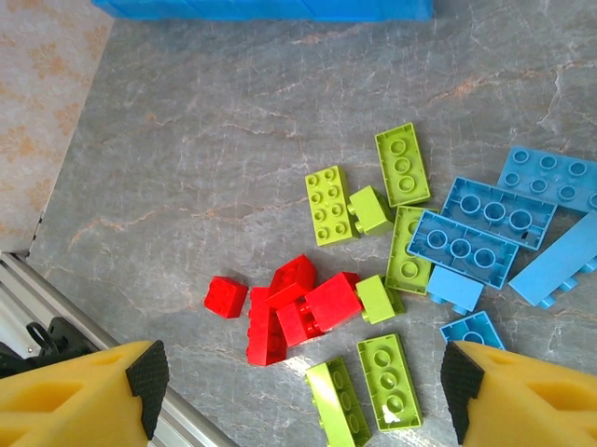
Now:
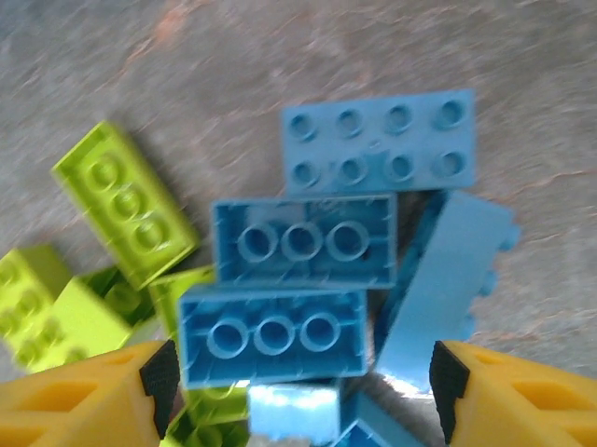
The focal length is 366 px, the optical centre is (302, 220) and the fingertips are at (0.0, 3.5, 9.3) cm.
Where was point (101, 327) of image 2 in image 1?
[374, 213]
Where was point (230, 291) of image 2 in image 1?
[448, 218]
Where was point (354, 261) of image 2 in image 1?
[519, 230]
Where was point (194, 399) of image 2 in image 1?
[390, 274]
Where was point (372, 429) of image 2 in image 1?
[490, 320]
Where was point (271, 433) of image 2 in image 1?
[437, 295]
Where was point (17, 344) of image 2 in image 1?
[316, 209]
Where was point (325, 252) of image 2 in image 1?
[504, 221]
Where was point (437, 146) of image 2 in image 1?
[595, 190]
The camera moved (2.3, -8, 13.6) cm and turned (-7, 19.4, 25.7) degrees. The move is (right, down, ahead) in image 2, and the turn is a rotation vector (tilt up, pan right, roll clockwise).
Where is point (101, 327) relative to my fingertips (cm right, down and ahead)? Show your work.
Match in image 1: (374, 213)
Lens distortion: small
Without the rotation = (374, 213) rotated by (7, -19.4, -25.7) degrees = (233, 166)
Parallax in y = 166 - 327 = -161 px
Pixels from centre = 166 - 220 = -54 px
Depth = (focal length * move down - pixels from centre * move ahead) / parallax = (366 * (-8) - (-54) * 13.6) / (-161) = (-2928 - (-734.4)) / (-161) = -2193.6 / (-161) = 13.6 cm
Right of the camera = (x - centre x) * depth / focal length = (101 - 302) * 13.6 / 366 = -7.5 cm
Down from the camera = (y - centre y) * depth / focal length = (327 - 220) * 13.6 / 366 = 4.0 cm
From the fingertips = (right, down, depth) - fingertips = (-7.5, 4.0, 13.6) - (0.0, 3.5, 9.3) = (-7.5, 0.5, 4.3) cm
Between the fingers? no
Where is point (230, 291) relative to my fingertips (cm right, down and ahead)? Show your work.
Match in image 1: (448, 218)
Lens distortion: small
Without the rotation = (448, 218) rotated by (7, -19.4, -25.7) degrees = (298, 142)
Parallax in y = 142 - 291 = -149 px
Pixels from centre = 142 - 220 = -78 px
Depth = (focal length * move down - pixels from centre * move ahead) / parallax = (366 * (-8) - (-78) * 13.6) / (-149) = (-2928 - (-1060.8)) / (-149) = -1867.2 / (-149) = 12.5 cm
Right of the camera = (x - centre x) * depth / focal length = (230 - 302) * 12.5 / 366 = -2.5 cm
Down from the camera = (y - centre y) * depth / focal length = (291 - 220) * 12.5 / 366 = 2.4 cm
From the fingertips = (right, down, depth) - fingertips = (-2.5, 2.4, 12.5) - (0.0, 3.5, 9.3) = (-2.5, -1.1, 3.2) cm
Between the fingers? no
